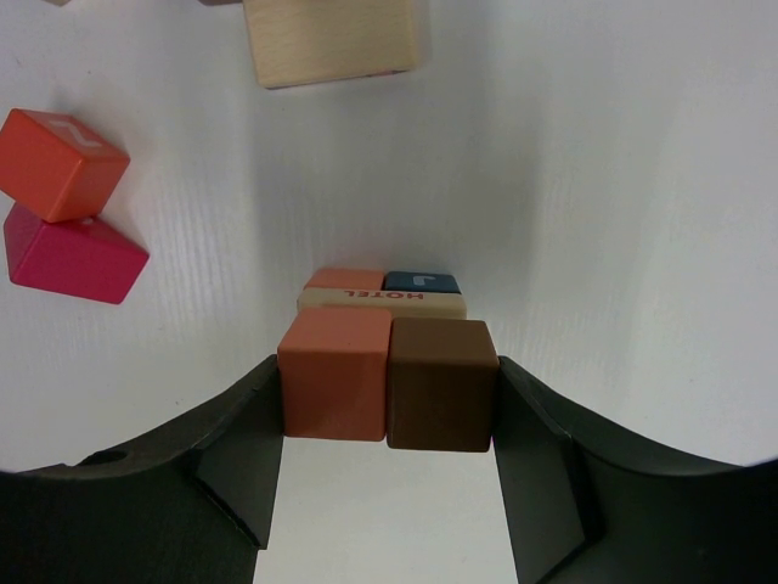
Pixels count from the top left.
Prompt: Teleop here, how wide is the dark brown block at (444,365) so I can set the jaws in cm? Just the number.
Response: 2.8

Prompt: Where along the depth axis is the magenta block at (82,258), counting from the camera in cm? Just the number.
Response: 19.0

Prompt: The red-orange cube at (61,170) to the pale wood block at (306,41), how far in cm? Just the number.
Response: 10.0

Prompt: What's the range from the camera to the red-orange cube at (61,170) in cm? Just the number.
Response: 17.0

